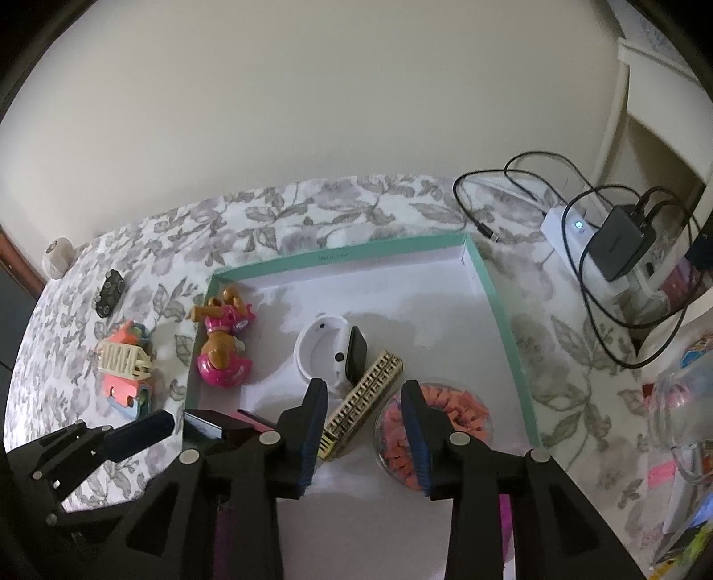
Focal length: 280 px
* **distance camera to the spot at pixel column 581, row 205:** 12.4 inches
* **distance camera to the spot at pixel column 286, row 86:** 10.0 inches
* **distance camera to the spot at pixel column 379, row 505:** 5.7 inches
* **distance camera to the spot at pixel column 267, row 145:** 12.8 inches
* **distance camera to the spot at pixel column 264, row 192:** 13.6 inches
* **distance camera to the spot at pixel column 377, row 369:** 6.7 inches
